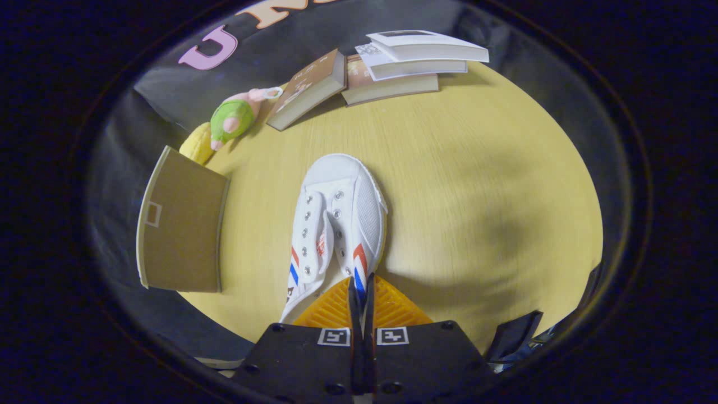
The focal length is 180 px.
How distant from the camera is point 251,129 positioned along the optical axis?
368 millimetres

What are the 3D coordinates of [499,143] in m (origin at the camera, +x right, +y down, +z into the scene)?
(0.174, -0.096, 0.173)

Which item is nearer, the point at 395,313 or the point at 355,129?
the point at 395,313

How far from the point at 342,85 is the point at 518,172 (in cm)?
29.0

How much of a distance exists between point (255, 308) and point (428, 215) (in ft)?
1.00

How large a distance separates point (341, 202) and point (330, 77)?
237 millimetres

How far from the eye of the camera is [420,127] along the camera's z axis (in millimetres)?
215

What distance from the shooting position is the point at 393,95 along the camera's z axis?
0.25 meters

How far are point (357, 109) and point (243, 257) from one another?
1.110 feet

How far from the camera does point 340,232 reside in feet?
0.52

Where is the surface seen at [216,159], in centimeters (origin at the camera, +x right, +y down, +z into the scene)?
(-43.1, -16.7, 39.5)

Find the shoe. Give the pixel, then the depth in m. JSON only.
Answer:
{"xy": [342, 224], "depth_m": 0.157}

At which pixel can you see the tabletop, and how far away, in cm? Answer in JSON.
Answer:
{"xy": [477, 185], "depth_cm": 17.3}

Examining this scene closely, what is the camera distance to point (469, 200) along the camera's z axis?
0.564ft

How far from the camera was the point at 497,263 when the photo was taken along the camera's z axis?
5.76 inches

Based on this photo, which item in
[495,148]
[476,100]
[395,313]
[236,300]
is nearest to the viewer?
[395,313]

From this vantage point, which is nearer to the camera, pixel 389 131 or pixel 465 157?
pixel 465 157

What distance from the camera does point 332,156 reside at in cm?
18.8

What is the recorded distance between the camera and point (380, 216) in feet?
0.52
